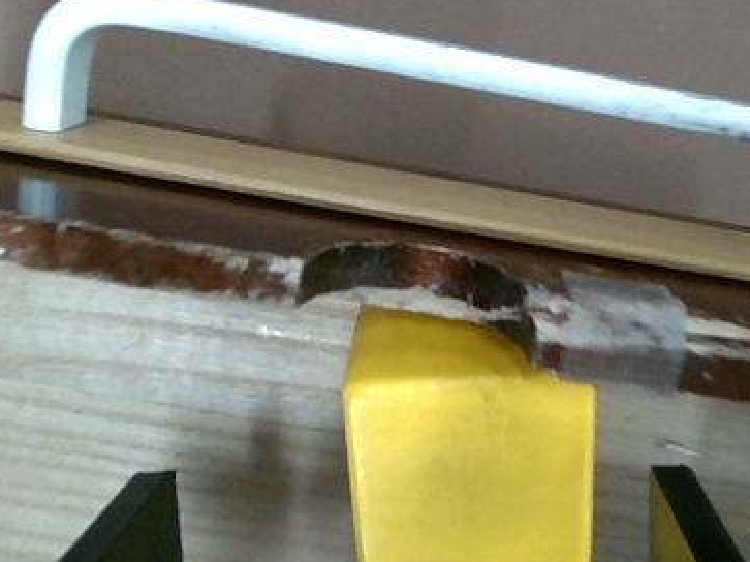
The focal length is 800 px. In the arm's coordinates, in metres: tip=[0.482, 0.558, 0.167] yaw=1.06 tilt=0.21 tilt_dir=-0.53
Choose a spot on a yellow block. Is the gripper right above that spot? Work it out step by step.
Yellow block: at (467, 441)
Spot straight below the gripper: (417, 482)
Offset right in the picture ≈ 0.010 m
Offset up in the picture ≈ 0.017 m
Picture right, in the arm's axes = (cos(yaw), sin(yaw)) = (cos(1.06), sin(1.06)) = (0.489, 0.872)
Picture up, in the arm's axes = (-sin(yaw), cos(yaw)) = (-0.872, 0.489)
Move = offset right × picture right + offset up × picture up = 0.010 × (0.489, 0.872) + 0.017 × (-0.872, 0.489) = (-0.010, 0.017) m
Goal = tip + move = (0.482, 0.558) + (-0.010, 0.017) = (0.472, 0.575) m
Distance to move = √((-0.010)² + 0.017²) = 0.01972 m
Lined up (within 0.02 m)? 0.01972 < 0.02, so yes
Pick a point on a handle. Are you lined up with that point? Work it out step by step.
Handle: at (63, 44)
Spot straight below the gripper: (417, 482)
Offset right in the picture ≈ -0.065 m
Offset up in the picture ≈ 0.087 m
Picture right, in the arm's axes = (cos(yaw), sin(yaw)) = (cos(1.06), sin(1.06)) = (0.489, 0.872)
Picture up, in the arm's axes = (-sin(yaw), cos(yaw)) = (-0.872, 0.489)
Move = offset right × picture right + offset up × picture up = -0.065 × (0.489, 0.872) + 0.087 × (-0.872, 0.489) = (-0.108, -0.014) m
Goal = tip + move = (0.482, 0.558) + (-0.108, -0.014) = (0.374, 0.544) m
Distance to move = √((-0.108)² + (-0.014)²) = 0.109 m
Lined up (within 0.02 m)? 0.109 ≥ 0.02, so no
